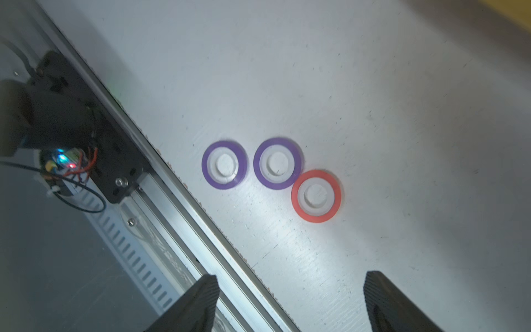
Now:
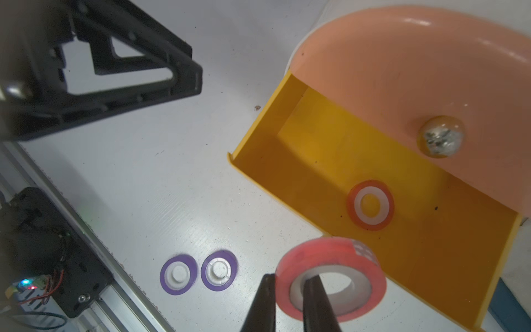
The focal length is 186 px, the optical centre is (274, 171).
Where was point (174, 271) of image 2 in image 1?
[219, 162]
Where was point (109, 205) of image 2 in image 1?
[138, 75]
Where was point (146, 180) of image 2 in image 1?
[179, 40]
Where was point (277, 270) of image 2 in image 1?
moved
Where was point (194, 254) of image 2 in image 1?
[242, 141]
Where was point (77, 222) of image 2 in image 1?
[106, 98]
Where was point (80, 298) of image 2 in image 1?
[118, 181]
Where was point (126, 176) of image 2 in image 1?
[154, 36]
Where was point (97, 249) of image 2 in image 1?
[130, 130]
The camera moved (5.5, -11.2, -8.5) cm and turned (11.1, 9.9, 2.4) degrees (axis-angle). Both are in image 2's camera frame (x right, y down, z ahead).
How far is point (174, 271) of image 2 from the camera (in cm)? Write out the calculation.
Match in image 1: (219, 162)
Lens distortion: small, but non-square pixels can throw off triangulation
Estimated depth ≈ 29.1 cm
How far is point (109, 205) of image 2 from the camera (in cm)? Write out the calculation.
Match in image 1: (138, 75)
Lens distortion: small, but non-square pixels can throw off triangulation
Estimated depth ≈ 30.3 cm
